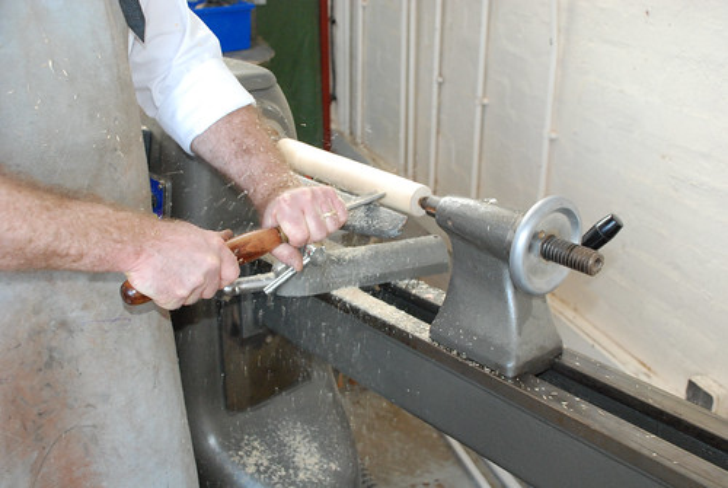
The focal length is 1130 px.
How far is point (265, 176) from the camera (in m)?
1.57
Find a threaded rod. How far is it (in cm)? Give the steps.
Position in the image: (571, 255)
Opposite edges: (542, 245), (602, 265)
Span in the image = √((602 - 542)² + (265 - 245)²) = 63 px
Actual span ≈ 7.0 cm
Distance from the camera = focal length · actual span / span in the image = 1130 · 7.0 / 63 = 125.6 cm
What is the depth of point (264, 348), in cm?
179.3
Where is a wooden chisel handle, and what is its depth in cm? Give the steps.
Position in the image: (236, 246)
Opposite edges: (121, 297), (283, 233)
Span in the image = √((283 - 121)² + (297 - 233)²) = 174 px
Actual span ≈ 20.6 cm
Distance from the camera = focal length · actual span / span in the image = 1130 · 20.6 / 174 = 133.8 cm
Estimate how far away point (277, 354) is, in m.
1.81
